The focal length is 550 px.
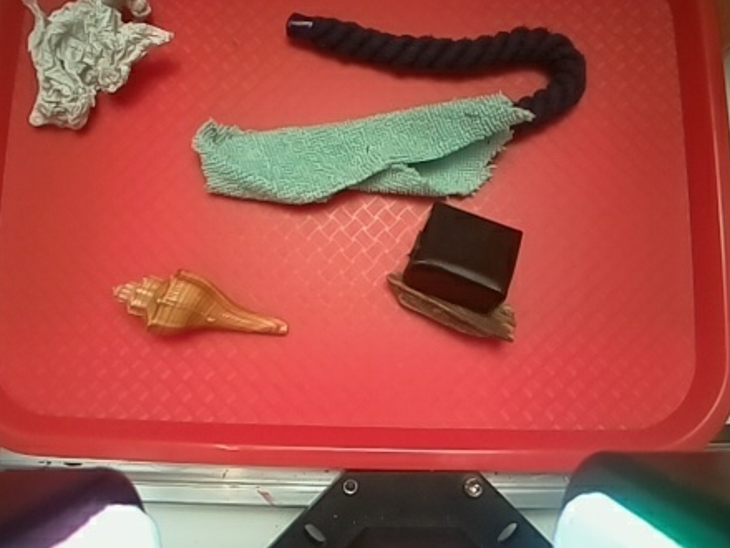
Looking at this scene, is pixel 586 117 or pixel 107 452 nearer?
pixel 107 452

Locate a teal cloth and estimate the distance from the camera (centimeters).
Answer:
(354, 158), 28.7 centimeters

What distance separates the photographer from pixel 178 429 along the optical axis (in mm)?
274

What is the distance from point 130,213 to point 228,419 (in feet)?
0.404

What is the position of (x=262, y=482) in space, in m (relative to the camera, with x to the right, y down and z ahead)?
(-0.053, 0.108, 0.275)

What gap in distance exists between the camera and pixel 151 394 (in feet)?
0.918

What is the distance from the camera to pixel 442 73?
1.006 ft

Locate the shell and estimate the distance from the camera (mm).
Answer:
[189,304], 267 mm

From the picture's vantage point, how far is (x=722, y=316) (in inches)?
11.07

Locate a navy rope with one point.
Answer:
(445, 52)

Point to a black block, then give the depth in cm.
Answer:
(463, 258), 26.1 cm

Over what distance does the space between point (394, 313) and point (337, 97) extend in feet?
0.400

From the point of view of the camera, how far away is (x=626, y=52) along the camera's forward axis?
312 millimetres

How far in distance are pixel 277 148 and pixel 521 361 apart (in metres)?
0.169

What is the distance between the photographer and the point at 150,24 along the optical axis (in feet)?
1.007

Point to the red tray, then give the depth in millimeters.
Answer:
(329, 439), 272 millimeters

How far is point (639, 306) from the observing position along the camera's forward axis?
0.958 feet

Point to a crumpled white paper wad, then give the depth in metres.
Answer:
(82, 40), 0.280 metres

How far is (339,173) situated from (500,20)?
130 millimetres

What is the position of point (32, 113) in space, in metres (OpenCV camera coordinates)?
(-0.184, -0.090, 0.292)

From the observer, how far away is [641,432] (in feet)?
0.921
